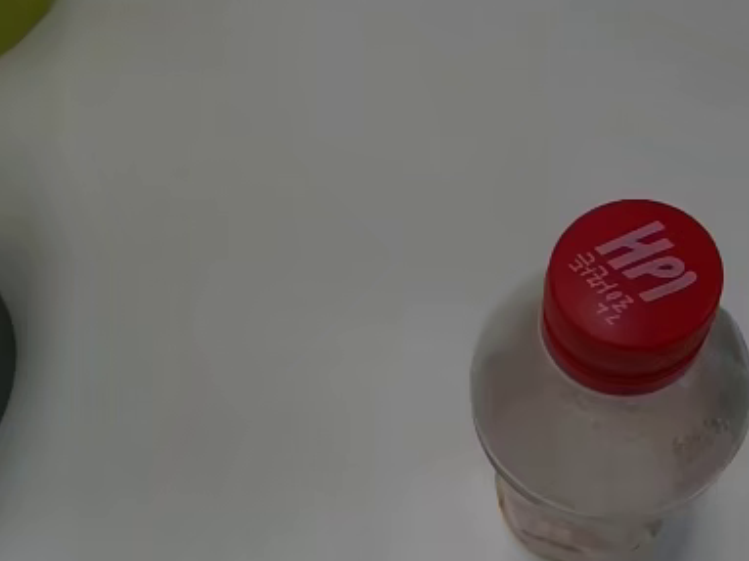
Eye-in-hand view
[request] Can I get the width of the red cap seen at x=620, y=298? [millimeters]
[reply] 28 mm
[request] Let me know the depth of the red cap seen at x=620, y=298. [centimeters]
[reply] 13.1 cm
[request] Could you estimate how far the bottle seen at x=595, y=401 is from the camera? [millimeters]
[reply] 157 mm
